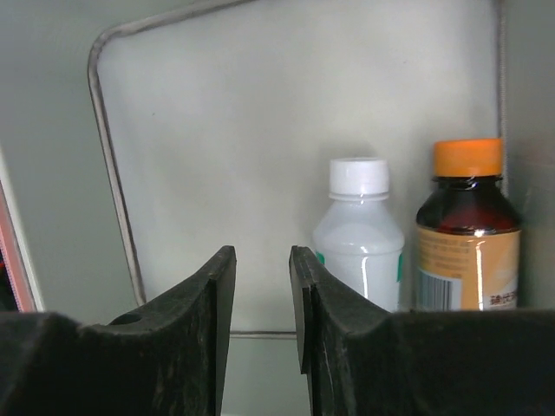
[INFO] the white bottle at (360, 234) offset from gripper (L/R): 45mm right
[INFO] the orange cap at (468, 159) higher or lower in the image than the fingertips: higher
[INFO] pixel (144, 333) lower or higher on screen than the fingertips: lower
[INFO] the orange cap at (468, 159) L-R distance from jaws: 90mm right
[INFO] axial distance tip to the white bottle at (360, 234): 11mm
